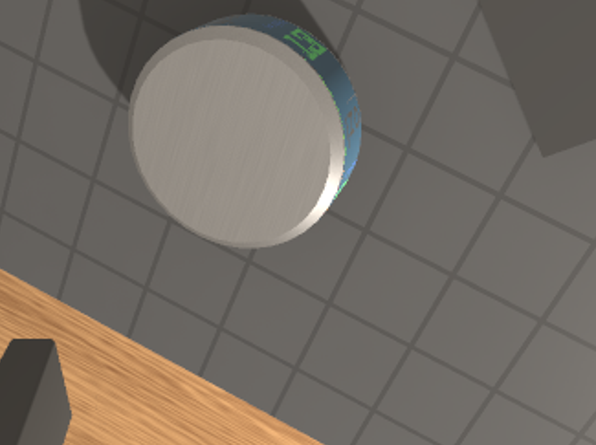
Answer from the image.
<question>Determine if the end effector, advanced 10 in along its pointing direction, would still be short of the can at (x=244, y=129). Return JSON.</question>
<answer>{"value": false}</answer>
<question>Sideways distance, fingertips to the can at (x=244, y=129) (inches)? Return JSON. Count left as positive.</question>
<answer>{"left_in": 1.1}</answer>
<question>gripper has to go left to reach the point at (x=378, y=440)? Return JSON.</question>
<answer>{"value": false}</answer>
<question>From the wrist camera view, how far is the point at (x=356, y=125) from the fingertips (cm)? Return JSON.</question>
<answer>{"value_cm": 18.9}</answer>
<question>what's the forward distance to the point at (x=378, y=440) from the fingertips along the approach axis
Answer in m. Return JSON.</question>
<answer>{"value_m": 0.163}</answer>
